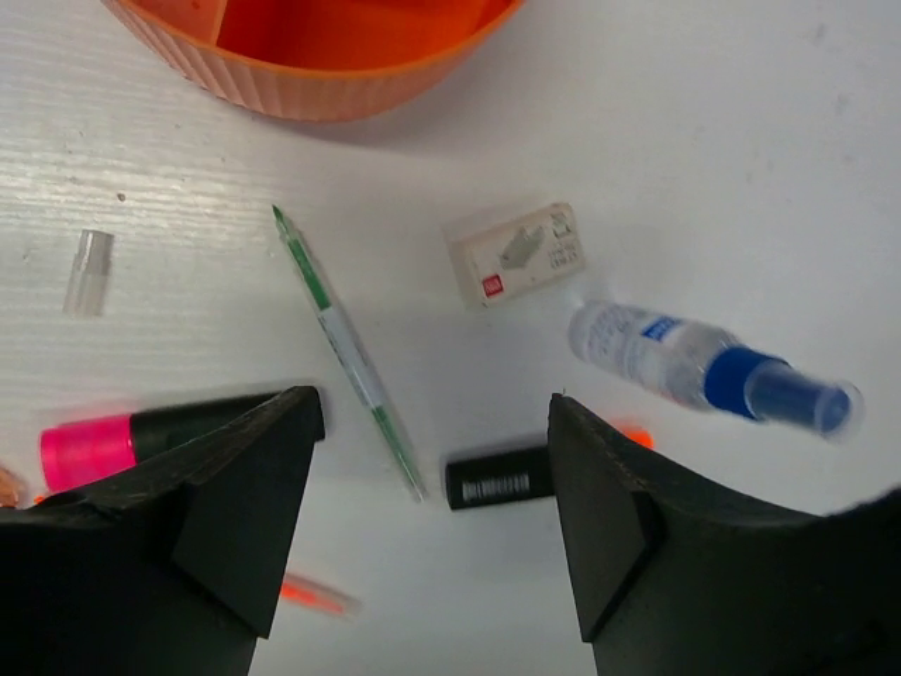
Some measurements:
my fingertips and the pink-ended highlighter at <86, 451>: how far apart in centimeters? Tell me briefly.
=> Distance from the claw tips to the pink-ended highlighter at <86, 451> is estimated at 14.7 cm.
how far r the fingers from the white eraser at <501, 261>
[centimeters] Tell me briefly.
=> The white eraser at <501, 261> is located 10.3 cm from the end effector's fingertips.
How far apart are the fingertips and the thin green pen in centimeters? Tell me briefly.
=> Measured at the fingertips, my distance to the thin green pen is 10.0 cm.
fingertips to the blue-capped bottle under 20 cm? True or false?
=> True.
